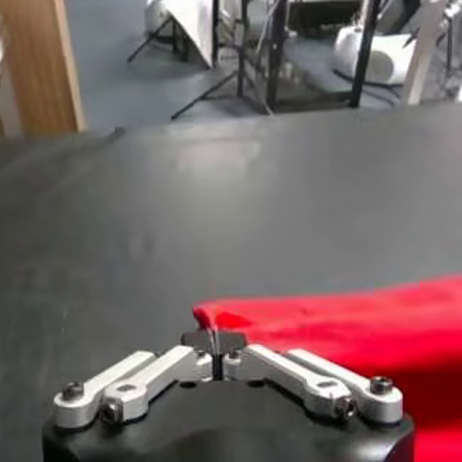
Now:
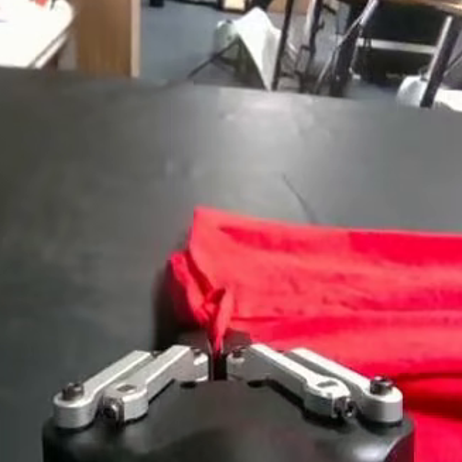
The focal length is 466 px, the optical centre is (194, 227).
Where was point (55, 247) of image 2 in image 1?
[45, 366]
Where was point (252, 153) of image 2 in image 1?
[207, 204]
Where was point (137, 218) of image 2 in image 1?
[114, 311]
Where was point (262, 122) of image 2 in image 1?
[211, 162]
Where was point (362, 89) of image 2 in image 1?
[300, 46]
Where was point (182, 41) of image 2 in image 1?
[114, 24]
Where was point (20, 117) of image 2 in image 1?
out of view
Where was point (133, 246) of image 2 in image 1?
[116, 346]
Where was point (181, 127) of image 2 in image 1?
[136, 187]
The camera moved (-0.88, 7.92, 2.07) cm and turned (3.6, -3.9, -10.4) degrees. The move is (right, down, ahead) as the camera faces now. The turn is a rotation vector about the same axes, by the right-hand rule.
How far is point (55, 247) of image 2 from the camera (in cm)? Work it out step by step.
Same point in image 1: (45, 366)
Lens distortion: small
Without the rotation = (45, 366) rotated by (-3.6, 3.9, 10.4) degrees = (52, 369)
Shift in y = 369 - 247 = 122 px
Pixels from centre = 369 - 227 = 142 px
Depth = (focal length * move down - pixels from centre * move ahead) / shift = (466 * 7.92 - 142 * 2.07) / 122 = (3690.72 - 293.94) / 122 = 3396.78 / 122 = 27.8 cm
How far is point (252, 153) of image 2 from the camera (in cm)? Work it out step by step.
Same point in image 1: (207, 204)
Lens distortion: small
Without the rotation = (207, 204) rotated by (-3.6, 3.9, 10.4) degrees = (240, 239)
Shift in y = 239 - 153 = 86 px
Pixels from centre = 239 - 227 = 12 px
Depth = (focal length * move down - pixels from centre * move ahead) / shift = (466 * 7.92 - 12 * 2.07) / 86 = (3690.72 - 24.84) / 86 = 3665.88 / 86 = 42.6 cm
